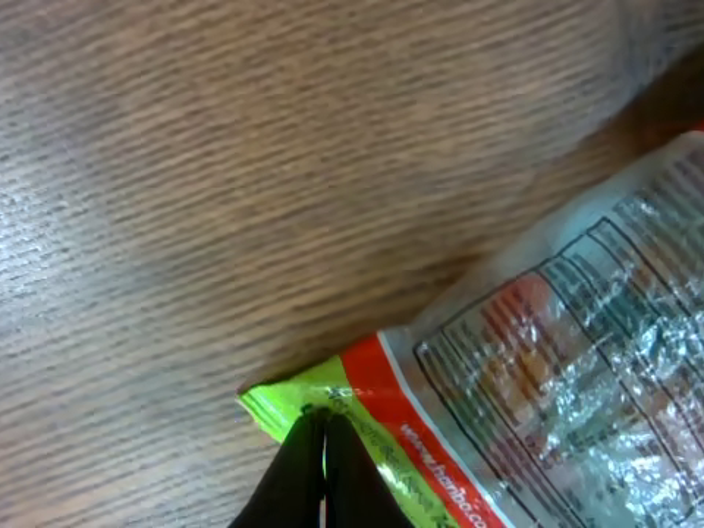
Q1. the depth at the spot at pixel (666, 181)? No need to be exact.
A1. That's 9 centimetres.

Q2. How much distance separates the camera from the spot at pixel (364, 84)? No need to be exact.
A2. Maybe 9 centimetres.

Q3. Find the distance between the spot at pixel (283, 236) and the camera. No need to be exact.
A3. Close to 10 centimetres.

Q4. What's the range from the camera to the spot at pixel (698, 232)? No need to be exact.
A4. Depth: 9 centimetres.

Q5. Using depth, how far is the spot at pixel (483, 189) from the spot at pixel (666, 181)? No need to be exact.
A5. Roughly 3 centimetres.

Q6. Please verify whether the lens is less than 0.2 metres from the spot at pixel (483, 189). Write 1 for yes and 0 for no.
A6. 1

